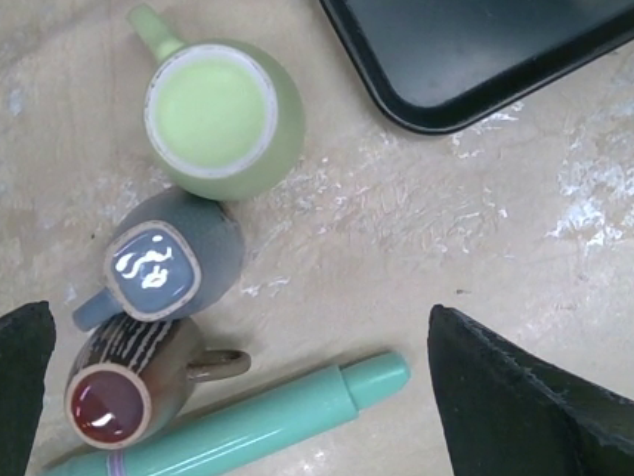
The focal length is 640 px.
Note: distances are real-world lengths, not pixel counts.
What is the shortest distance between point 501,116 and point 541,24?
5.6 centimetres

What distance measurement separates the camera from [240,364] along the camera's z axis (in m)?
0.349

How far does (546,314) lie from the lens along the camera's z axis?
1.248 feet

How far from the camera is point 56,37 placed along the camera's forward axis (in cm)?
35.8

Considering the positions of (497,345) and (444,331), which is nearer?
(497,345)

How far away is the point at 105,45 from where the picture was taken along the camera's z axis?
14.13 inches

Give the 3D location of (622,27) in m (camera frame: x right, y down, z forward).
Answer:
(0.167, -0.116, 0.353)

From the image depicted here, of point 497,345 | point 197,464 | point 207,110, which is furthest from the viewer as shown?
point 197,464

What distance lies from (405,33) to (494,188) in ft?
0.336

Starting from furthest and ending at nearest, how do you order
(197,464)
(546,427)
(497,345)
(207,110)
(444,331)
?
1. (197,464)
2. (207,110)
3. (444,331)
4. (497,345)
5. (546,427)

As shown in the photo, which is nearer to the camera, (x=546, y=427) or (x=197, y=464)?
(x=546, y=427)

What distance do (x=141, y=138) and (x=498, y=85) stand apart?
207 mm

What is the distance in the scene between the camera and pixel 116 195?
368mm

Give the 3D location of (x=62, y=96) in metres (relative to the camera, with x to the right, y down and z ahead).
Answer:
(-0.150, -0.083, 0.361)

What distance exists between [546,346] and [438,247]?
0.282 ft

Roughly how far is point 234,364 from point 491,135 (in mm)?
194

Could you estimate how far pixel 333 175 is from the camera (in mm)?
370

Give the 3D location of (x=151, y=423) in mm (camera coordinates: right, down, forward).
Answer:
(-79, 87, 298)

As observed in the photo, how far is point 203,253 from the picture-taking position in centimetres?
29.3

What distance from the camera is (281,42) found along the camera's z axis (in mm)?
361

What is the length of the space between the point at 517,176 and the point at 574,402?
29.8 centimetres

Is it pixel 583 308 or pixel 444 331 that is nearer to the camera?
pixel 444 331

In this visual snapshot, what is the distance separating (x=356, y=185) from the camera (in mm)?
371
